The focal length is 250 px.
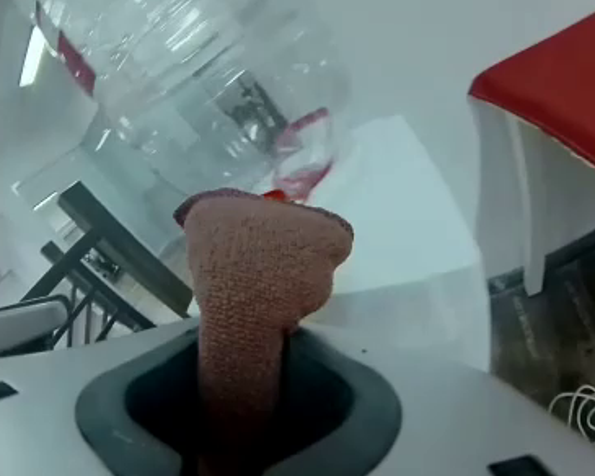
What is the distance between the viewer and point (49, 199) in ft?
7.827

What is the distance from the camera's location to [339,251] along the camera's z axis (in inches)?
3.75

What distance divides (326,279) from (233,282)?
35 mm

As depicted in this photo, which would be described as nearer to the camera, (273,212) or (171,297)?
(273,212)

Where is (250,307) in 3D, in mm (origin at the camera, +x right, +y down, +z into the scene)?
(-14, 22, 77)

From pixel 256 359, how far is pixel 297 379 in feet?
0.054

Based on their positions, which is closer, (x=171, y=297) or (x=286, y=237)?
(x=286, y=237)

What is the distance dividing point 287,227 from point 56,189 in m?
4.262

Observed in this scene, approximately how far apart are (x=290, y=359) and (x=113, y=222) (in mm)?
1449

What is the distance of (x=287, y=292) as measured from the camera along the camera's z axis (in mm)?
83

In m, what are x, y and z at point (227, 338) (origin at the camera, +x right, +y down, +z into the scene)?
(-0.021, 0.032, 0.075)

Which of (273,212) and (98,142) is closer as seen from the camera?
(273,212)

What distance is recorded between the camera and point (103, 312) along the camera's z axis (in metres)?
1.992

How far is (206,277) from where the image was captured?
0.077 meters

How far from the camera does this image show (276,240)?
0.084m

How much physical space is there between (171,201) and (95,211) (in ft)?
8.011

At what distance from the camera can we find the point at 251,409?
0.267 ft

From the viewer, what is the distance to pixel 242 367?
78 millimetres

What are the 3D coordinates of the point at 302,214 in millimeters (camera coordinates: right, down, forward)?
(2, -9, 92)

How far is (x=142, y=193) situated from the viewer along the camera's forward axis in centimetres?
330.3

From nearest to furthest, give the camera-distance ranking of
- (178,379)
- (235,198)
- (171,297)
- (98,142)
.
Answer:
1. (178,379)
2. (235,198)
3. (171,297)
4. (98,142)

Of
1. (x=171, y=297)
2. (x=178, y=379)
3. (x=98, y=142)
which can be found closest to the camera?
(x=178, y=379)

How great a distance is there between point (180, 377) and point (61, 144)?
4.431m
